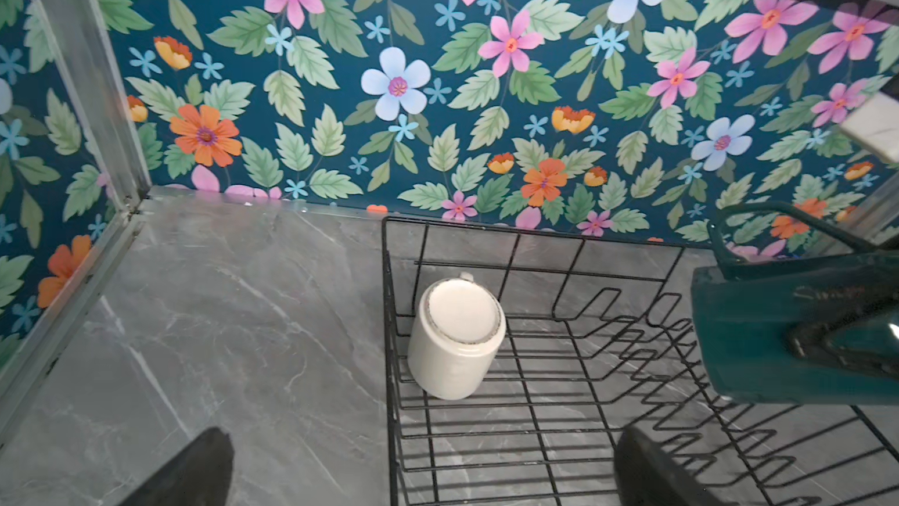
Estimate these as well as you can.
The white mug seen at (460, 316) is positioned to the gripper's right.
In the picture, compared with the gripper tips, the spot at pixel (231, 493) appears lower.
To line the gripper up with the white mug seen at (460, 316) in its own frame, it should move 29mm to the right and 142mm down.
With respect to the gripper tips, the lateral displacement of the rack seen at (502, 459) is 72mm to the right.
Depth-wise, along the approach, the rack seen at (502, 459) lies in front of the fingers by 177mm.
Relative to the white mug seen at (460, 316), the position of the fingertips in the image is lower.
